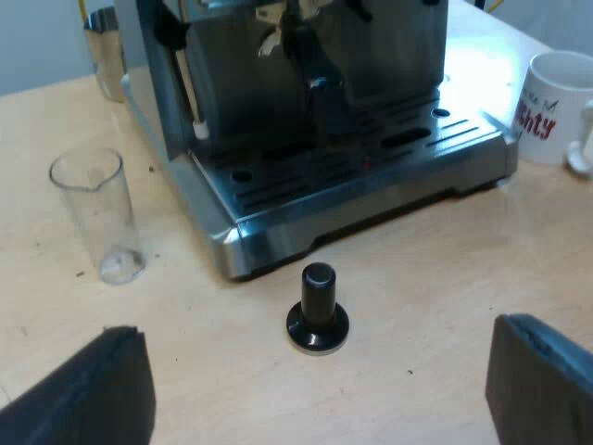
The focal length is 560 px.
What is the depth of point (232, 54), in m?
0.48
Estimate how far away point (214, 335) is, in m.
0.45
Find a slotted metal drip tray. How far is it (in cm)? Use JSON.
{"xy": [254, 180], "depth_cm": 49.5}
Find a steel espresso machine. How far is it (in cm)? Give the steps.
Pixel: (295, 118)
Endpoints: (153, 150), (444, 39)
Size in pixels = sqrt((444 - 153)^2 + (150 - 39)^2) = 311 px
True size ≈ 32.0 cm
Depth = focal length * true size / size in pixels = 560 * 32.0 / 311 = 57.6 cm
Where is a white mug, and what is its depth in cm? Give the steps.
Pixel: (554, 108)
Endpoints: (546, 163), (562, 51)
Size in pixels = sqrt((562 - 546)^2 + (163 - 51)^2) = 113 px
True size ≈ 11.8 cm
Depth = focal length * true size / size in pixels = 560 * 11.8 / 113 = 58.5 cm
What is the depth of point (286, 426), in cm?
39.1
